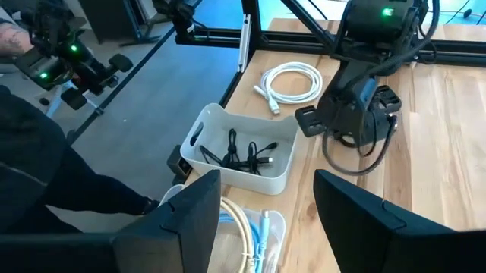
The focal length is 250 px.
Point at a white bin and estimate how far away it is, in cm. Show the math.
Pixel: (262, 131)
Edges: (187, 135), (292, 158)
Size in pixels = sqrt((292 - 187)**2 + (158 - 135)**2) = 107 px
Real size ~ 21.0 cm
Distance from the camera = focal length * real size / size in pixels = 250 * 21.0 / 107 = 49.1 cm
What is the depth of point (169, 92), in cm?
204.0
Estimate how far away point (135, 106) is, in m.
1.990
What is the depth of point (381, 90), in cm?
45.0
